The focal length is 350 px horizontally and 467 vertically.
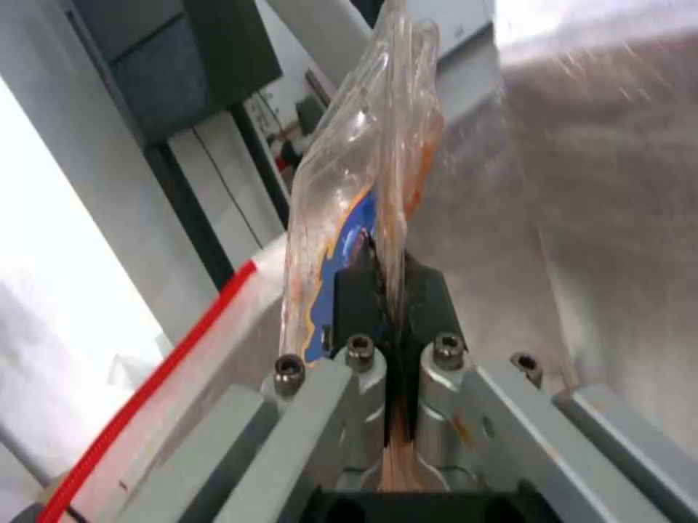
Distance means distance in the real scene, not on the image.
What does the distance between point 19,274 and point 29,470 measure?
0.505 m

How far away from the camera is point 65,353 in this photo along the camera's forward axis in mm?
809

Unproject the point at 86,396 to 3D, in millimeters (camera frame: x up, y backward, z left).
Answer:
(-244, -853, 639)

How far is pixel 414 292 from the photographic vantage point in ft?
0.369

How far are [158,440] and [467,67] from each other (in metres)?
2.905

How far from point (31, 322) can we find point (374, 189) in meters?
0.978

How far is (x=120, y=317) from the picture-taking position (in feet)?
2.484

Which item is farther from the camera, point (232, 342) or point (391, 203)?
point (232, 342)

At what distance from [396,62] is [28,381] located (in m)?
1.109

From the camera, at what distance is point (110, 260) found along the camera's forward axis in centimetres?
70.8

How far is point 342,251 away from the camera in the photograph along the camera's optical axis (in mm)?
139

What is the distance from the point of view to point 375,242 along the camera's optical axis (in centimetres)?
12.6

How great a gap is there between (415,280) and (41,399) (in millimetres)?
1115

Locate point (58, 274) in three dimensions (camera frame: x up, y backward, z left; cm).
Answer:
(-1.9, -73.1, 60.7)

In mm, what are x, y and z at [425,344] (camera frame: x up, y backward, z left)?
(-17, -97, -21)

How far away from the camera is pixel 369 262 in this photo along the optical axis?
0.121 meters

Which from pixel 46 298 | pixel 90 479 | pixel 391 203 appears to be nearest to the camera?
pixel 391 203

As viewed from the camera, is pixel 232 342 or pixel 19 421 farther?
pixel 19 421

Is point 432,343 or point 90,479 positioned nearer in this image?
point 432,343

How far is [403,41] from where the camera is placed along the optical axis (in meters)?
0.132

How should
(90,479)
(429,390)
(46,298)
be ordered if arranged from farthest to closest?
(46,298) > (90,479) > (429,390)

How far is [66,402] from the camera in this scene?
866 millimetres

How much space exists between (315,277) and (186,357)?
11.5 cm
